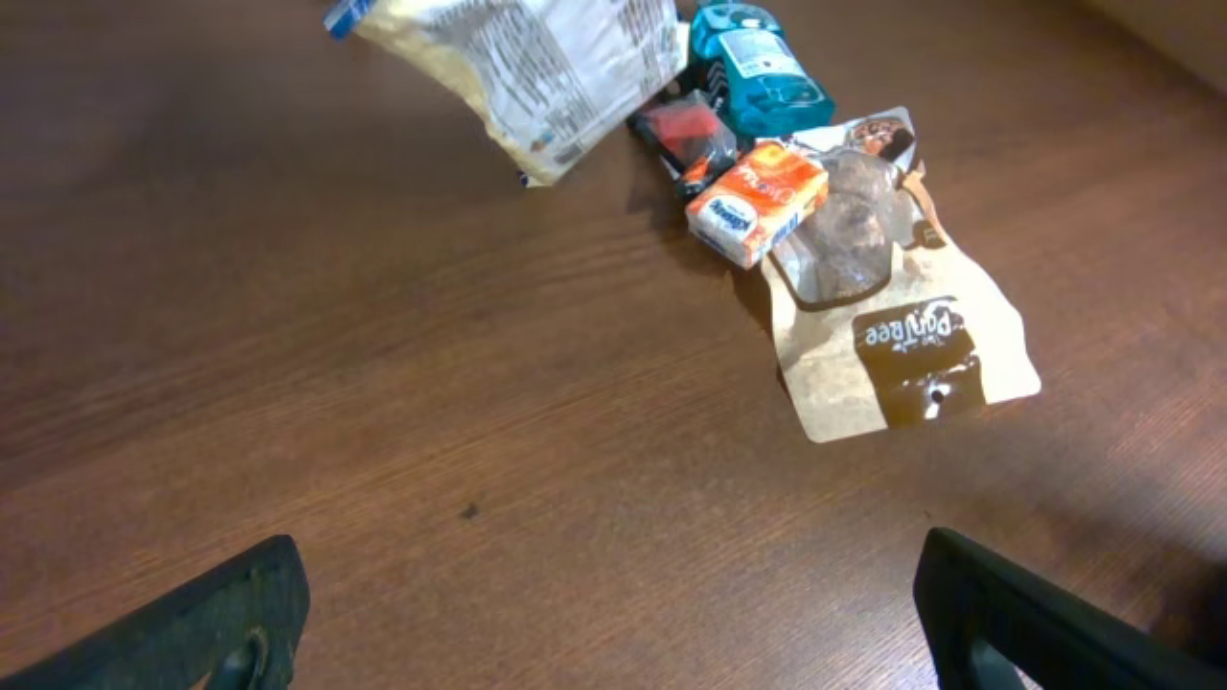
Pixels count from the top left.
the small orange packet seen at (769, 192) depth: 37.5 cm
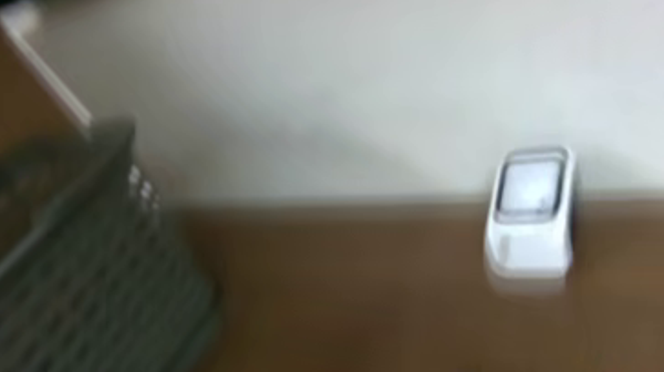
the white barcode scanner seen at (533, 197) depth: 64.3 cm
